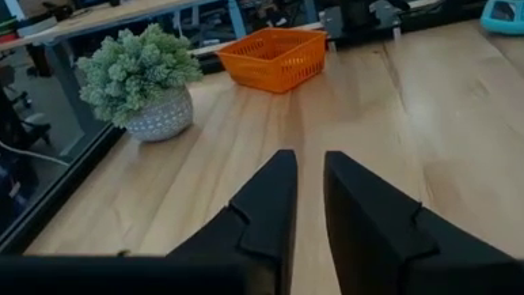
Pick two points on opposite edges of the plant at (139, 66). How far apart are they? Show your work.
Physical size ≈ 14.5 cm
Edge pixels: (85, 99), (185, 38)
Apparent size = √((185 − 85)² + (99 − 38)²) = 117 px
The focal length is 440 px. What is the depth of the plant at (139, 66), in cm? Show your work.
Depth = focal length × physical size / apparent size = 440 × 14.5 / 117 = 54.5 cm
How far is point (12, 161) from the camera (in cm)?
238.7
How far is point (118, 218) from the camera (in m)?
0.439
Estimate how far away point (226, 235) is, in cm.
6.5
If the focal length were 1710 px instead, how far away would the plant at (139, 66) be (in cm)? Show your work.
Depth = focal length × physical size / apparent size = 1710 × 14.5 / 117 = 211.9 cm
